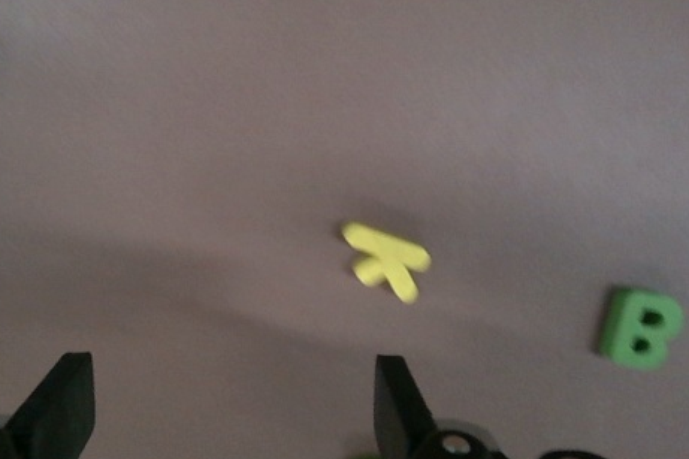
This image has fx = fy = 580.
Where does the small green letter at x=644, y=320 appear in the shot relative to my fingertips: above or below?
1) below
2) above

2)

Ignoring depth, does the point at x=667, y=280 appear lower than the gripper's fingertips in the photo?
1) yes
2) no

2)

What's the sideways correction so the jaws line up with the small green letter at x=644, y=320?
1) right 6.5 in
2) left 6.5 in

1)

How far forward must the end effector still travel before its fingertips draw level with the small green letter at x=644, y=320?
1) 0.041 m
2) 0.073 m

2)

